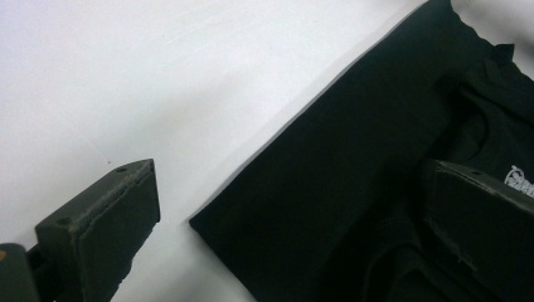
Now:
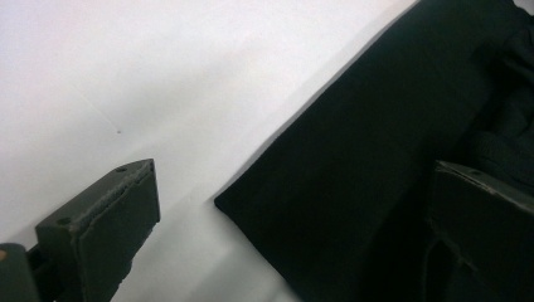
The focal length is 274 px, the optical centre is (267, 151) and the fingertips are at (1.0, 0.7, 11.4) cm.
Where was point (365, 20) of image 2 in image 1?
[335, 56]
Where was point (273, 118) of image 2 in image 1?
[246, 148]
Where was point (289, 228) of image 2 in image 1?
[253, 245]
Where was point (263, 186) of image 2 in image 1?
[232, 208]
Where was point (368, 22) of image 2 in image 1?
[337, 57]
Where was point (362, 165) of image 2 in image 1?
[323, 188]
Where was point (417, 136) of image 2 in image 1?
[377, 161]
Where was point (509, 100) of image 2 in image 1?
[464, 126]
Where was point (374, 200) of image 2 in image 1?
[333, 220]
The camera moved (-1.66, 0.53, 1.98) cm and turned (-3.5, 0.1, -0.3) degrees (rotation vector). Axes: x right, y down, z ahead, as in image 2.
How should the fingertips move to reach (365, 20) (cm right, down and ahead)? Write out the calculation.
Match in image 1: (335, 56)
Lens distortion: small
Without the rotation = (335, 56) rotated by (3.5, -0.1, 0.3) degrees = (337, 37)
Disparity in x = 337 - 365 = -28 px
Pixels from centre = 337 - 267 = 70 px
Depth = (focal length * move right - pixels from centre * move ahead) / disparity = (274 * (-1.66) - 70 * 1.98) / (-28) = (-454.84 - 138.6) / (-28) = -593.44 / (-28) = 21.2 cm
Right of the camera = (x - centre x) * depth / focal length = (365 - 267) * 21.2 / 274 = 7.6 cm
Down from the camera = (y - centre y) * depth / focal length = (20 - 151) * 21.2 / 274 = -10.1 cm
From the fingertips = (right, down, depth) - fingertips = (7.6, -10.1, 21.2) - (1.0, 0.7, 11.4) = (6.6, -10.8, 9.8) cm
Between the fingers? no
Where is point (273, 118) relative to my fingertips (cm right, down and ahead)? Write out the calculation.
Match in image 1: (246, 148)
Lens distortion: small
Without the rotation = (246, 148) rotated by (3.5, -0.1, 0.3) degrees = (246, 131)
Disparity in x = 246 - 273 = -27 px
Pixels from centre = 246 - 267 = -21 px
Depth = (focal length * move right - pixels from centre * move ahead) / disparity = (274 * (-1.66) - (-21) * 1.98) / (-27) = (-454.84 - (-41.58)) / (-27) = -413.26 / (-27) = 15.3 cm
Right of the camera = (x - centre x) * depth / focal length = (273 - 267) * 15.3 / 274 = 0.3 cm
Down from the camera = (y - centre y) * depth / focal length = (118 - 151) * 15.3 / 274 = -1.8 cm
From the fingertips = (right, down, depth) - fingertips = (0.3, -1.8, 15.3) - (1.0, 0.7, 11.4) = (-0.7, -2.5, 3.9) cm
Between the fingers? no
